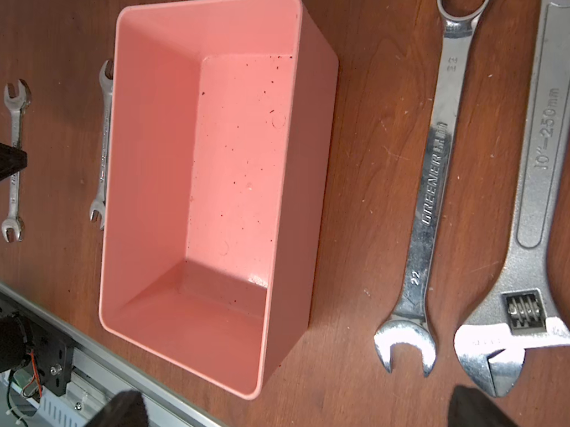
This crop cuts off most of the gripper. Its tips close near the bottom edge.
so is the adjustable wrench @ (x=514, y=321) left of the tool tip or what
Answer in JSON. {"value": false}
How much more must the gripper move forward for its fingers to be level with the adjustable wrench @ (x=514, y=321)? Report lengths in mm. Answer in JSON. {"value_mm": 114}
